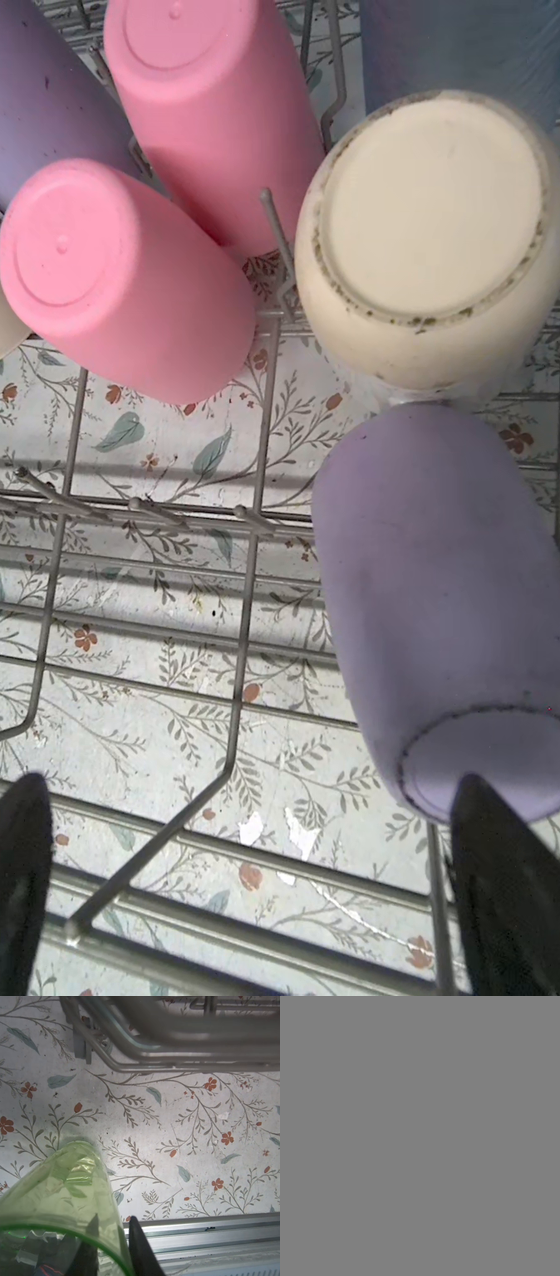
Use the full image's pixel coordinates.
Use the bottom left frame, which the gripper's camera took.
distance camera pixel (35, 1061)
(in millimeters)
148 millimeters
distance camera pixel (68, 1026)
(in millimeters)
152 millimeters
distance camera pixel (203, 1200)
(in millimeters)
251 millimeters
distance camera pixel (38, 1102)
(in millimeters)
157 millimeters
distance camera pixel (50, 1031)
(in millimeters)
147 millimeters
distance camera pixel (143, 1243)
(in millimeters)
72 millimeters
